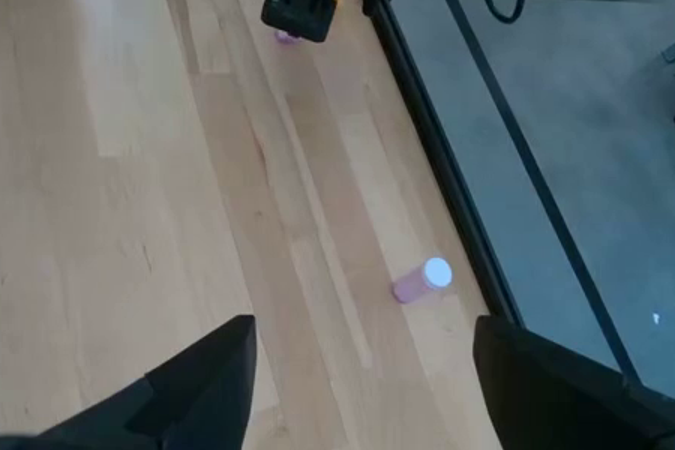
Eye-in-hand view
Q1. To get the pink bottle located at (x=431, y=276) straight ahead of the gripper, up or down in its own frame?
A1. Down.

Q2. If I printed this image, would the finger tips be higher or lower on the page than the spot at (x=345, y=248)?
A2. Lower.

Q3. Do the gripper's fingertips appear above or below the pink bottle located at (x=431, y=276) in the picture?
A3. Below.

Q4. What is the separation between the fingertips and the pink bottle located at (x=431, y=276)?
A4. 32.0 centimetres.

